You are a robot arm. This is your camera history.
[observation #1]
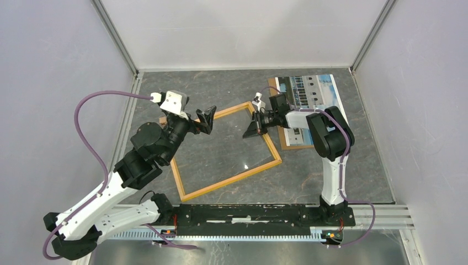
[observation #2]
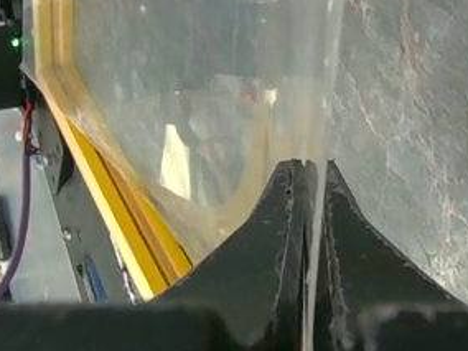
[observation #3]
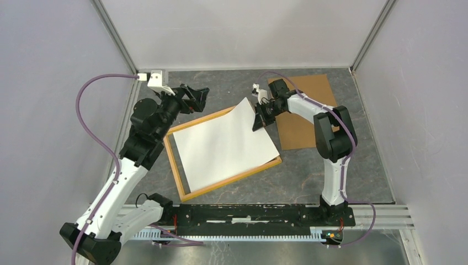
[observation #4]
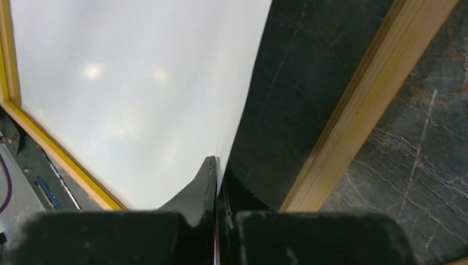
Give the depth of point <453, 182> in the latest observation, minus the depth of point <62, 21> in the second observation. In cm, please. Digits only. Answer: -31.3
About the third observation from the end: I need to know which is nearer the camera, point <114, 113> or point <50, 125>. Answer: point <114, 113>
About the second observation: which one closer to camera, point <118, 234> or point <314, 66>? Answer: point <314, 66>
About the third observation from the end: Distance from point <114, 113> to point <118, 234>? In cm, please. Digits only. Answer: 7.3
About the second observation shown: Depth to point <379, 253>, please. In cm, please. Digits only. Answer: 9.3
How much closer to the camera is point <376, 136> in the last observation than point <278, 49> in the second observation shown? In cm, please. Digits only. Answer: 8.4
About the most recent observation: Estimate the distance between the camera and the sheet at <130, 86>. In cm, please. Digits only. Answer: 23.3
